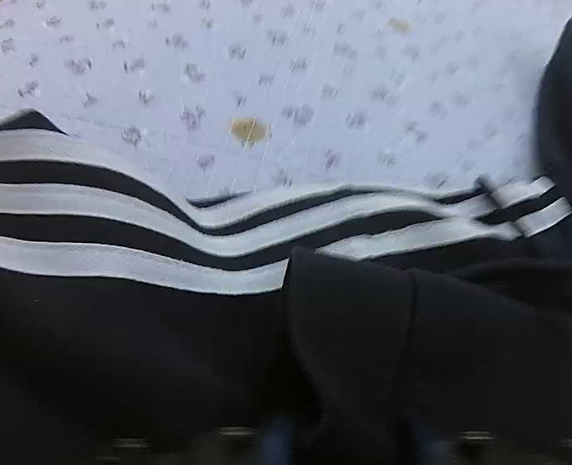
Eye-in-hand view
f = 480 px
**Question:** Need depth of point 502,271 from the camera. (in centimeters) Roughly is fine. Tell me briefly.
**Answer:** 21 cm or so.

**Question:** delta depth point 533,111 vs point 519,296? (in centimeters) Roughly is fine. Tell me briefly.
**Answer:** by 16 cm

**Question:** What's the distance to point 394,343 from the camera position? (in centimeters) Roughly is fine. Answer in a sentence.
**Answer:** That's 15 cm.

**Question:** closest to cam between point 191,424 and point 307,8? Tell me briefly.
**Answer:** Point 191,424, it seems.

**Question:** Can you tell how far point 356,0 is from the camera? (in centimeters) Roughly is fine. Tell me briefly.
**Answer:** Close to 41 cm.

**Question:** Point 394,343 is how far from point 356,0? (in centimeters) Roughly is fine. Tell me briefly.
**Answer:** 37 cm or so.

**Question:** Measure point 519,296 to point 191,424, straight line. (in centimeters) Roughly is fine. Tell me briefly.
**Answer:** Straight line: 16 cm.

